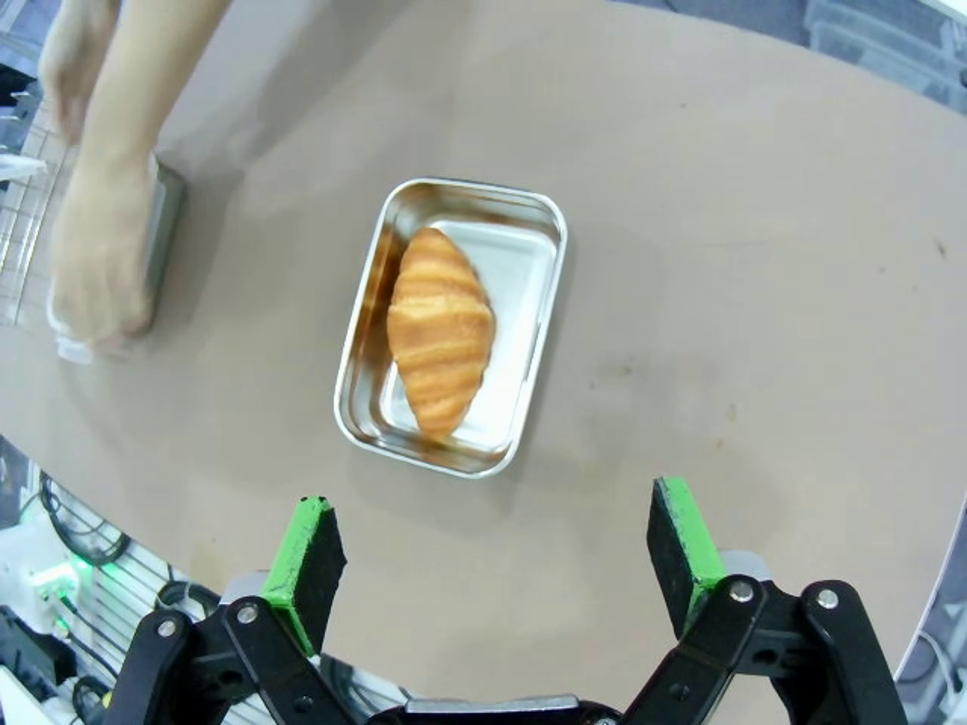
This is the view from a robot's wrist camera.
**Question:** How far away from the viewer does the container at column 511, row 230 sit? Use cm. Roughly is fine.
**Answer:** It's 39 cm away.

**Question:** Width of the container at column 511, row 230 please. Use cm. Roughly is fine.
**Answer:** Just about 13 cm.

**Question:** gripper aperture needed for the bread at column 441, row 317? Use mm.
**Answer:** roughly 71 mm

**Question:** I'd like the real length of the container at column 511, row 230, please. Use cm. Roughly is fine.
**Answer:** I'd guess 19 cm.

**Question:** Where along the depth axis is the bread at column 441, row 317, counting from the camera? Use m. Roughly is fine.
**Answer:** Looks like 0.35 m.

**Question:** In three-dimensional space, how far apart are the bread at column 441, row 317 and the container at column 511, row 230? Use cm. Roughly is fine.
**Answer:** approx 9 cm

